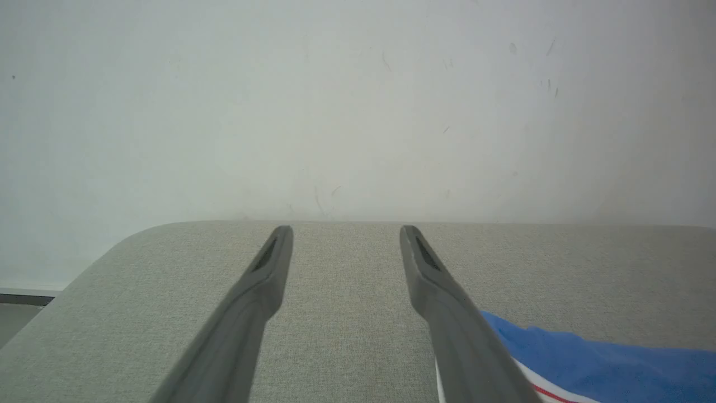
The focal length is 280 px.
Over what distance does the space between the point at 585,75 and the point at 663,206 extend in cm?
39.0

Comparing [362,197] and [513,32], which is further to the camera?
[362,197]

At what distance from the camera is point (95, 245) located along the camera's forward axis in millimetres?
646

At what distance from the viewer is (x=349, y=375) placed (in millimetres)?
211

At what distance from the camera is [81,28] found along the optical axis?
0.429 m

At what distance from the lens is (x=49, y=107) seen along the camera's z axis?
489 mm

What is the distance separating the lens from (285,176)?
0.551m

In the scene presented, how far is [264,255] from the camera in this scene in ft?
0.290

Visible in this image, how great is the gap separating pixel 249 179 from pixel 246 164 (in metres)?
0.034

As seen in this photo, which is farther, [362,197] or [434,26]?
[362,197]

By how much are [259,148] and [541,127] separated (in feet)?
1.719

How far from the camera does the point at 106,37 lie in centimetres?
43.5

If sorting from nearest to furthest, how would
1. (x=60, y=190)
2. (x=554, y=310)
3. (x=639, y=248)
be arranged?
(x=554, y=310) < (x=639, y=248) < (x=60, y=190)

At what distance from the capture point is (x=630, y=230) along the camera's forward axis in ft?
1.434

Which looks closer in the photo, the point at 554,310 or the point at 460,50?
the point at 554,310

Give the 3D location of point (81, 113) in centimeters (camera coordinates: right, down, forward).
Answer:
(-51.0, -15.0, 49.4)

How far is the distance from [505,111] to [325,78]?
32.0 cm

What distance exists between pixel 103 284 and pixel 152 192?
30.3 centimetres

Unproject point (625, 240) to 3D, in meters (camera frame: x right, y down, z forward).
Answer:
(0.412, 0.072, 0.405)

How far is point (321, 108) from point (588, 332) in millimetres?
459

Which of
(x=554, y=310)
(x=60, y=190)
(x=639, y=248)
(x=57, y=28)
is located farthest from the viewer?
(x=60, y=190)

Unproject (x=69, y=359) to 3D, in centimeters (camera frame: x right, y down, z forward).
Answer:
(-25.1, 14.6, 22.7)

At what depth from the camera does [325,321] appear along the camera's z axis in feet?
0.844
